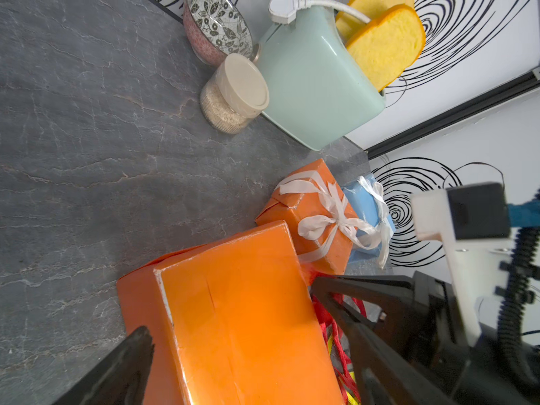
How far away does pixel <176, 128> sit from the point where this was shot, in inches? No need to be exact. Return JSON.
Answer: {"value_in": 12}
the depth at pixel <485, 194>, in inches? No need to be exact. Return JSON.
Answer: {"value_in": 6}
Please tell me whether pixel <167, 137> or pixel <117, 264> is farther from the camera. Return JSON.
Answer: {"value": "pixel <167, 137>"}
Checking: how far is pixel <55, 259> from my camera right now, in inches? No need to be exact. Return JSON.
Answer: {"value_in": 7}
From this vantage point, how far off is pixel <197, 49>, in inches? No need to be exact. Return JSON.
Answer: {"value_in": 13}
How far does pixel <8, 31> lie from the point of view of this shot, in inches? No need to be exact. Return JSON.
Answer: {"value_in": 8}
